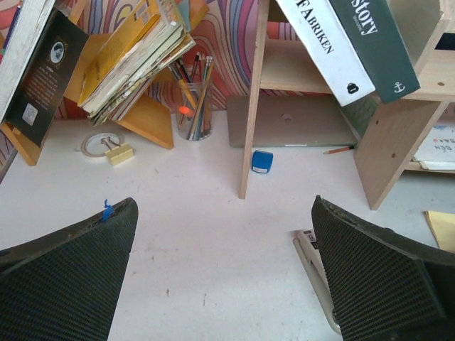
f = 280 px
Relative to the end effector, the bookshelf at (x=400, y=124) falls on the right.
The left/right displacement of the shelf board at (x=289, y=70) relative to the tool tip is 3.5 in to the right.
